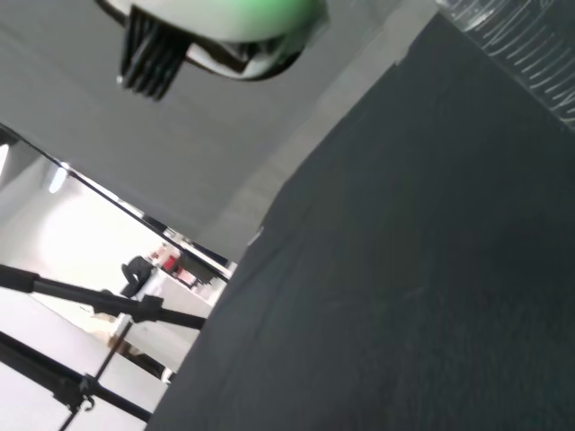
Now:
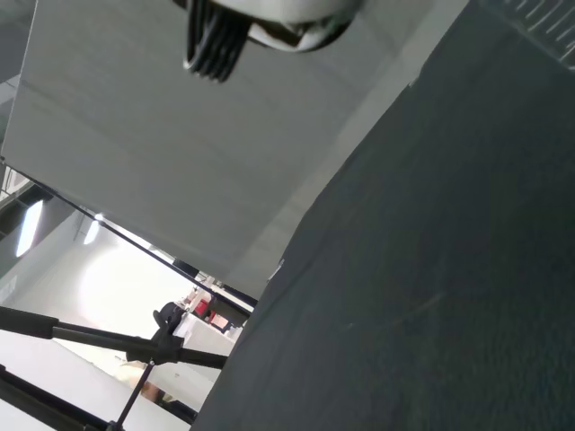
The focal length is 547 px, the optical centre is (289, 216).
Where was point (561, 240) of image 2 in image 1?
[536, 252]
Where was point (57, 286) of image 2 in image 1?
[20, 234]
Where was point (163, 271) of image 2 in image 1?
[130, 223]
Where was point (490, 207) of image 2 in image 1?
[474, 211]
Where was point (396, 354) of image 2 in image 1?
[382, 336]
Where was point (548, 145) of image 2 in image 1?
[529, 160]
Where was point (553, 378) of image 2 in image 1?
[523, 373]
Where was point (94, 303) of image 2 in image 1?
[59, 252]
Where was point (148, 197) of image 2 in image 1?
[123, 152]
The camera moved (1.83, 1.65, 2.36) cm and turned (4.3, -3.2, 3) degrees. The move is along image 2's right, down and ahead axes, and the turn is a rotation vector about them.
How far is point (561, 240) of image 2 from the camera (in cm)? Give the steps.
Match in image 1: (536, 252)
Lens distortion: small
Without the rotation = (536, 252) rotated by (-4.3, 3.2, -3) degrees = (578, 281)
Parallax in y = 281 - 240 = 41 px
Pixels from centre = 281 - 216 = 65 px
Depth = (focal length * move down - pixels from centre * move ahead) / parallax = (547 * 1.65 - 65 * 2.36) / 41 = (902.55 - 153.4) / 41 = 749.15 / 41 = 18.3 cm
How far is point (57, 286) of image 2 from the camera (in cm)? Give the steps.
Match in image 1: (20, 234)
Lens distortion: small
Without the rotation = (20, 234) rotated by (-4.3, 3.2, -3) degrees = (58, 287)
Parallax in x = 58 - 57 = 1 px, too small to triangulate
Depth by eye ~ 621.6 cm
